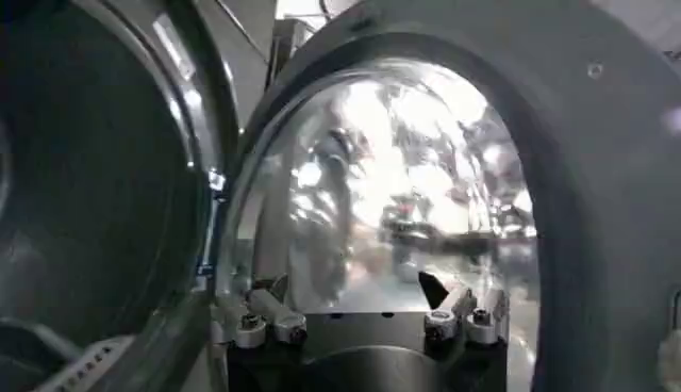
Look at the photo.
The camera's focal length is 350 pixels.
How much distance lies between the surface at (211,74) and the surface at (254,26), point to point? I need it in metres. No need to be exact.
0.19m
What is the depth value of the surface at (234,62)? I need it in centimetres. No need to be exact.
56cm
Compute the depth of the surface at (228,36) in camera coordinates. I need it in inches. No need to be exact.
21in
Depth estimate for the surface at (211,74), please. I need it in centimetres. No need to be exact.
45cm
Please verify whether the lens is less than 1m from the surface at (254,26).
yep
